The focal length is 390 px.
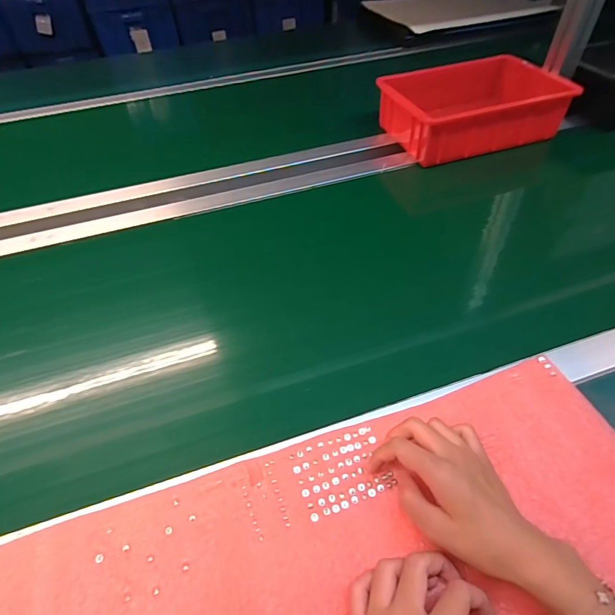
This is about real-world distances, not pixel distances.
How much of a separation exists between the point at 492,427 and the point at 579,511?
8.5cm

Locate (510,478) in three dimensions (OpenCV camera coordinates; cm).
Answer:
(17.0, 14.3, 32.8)

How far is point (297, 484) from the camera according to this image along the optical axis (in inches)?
13.22

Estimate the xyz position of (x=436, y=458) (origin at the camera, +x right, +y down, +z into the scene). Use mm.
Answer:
(98, 114, 297)

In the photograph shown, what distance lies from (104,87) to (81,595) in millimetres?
2552

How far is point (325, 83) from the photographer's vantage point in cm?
153.7

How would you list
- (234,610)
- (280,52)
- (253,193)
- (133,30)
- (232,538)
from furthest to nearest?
(280,52) > (133,30) > (253,193) > (232,538) > (234,610)

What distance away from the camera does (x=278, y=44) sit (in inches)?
88.25

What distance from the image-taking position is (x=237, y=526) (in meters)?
0.314

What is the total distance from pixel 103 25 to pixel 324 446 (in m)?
2.481

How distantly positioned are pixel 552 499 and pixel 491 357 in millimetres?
1067

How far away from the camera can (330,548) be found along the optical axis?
0.998 ft

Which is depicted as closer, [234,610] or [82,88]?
[234,610]

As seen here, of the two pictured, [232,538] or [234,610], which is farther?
[232,538]

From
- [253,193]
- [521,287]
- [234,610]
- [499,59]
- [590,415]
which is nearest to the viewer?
[234,610]

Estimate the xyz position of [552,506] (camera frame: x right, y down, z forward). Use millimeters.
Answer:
(197, 160, 315)

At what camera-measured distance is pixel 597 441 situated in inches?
13.55

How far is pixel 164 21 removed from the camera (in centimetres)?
204.1

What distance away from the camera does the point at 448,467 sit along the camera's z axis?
0.947 ft

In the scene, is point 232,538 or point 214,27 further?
point 214,27

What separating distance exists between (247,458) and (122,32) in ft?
8.039

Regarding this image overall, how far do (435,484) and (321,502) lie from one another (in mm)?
97

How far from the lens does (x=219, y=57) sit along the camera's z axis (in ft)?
7.176
